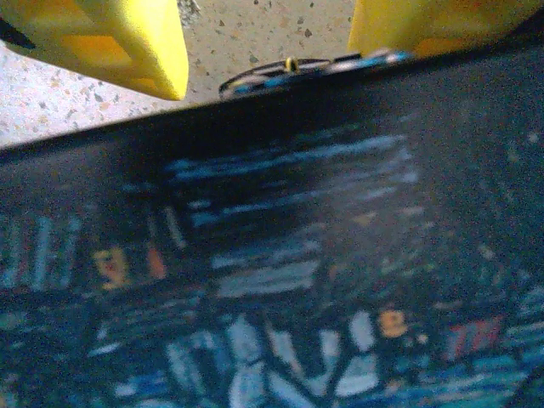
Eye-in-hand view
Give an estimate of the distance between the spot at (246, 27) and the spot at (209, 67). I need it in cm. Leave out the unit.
1.8
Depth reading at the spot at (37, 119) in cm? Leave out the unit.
11.2
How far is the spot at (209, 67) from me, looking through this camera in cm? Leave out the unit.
11.0
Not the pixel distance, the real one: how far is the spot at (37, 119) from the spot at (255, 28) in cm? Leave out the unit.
8.0
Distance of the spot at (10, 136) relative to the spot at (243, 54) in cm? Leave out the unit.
8.5
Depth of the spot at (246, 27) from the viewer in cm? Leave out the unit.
10.8
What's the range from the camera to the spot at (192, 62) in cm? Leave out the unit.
11.0
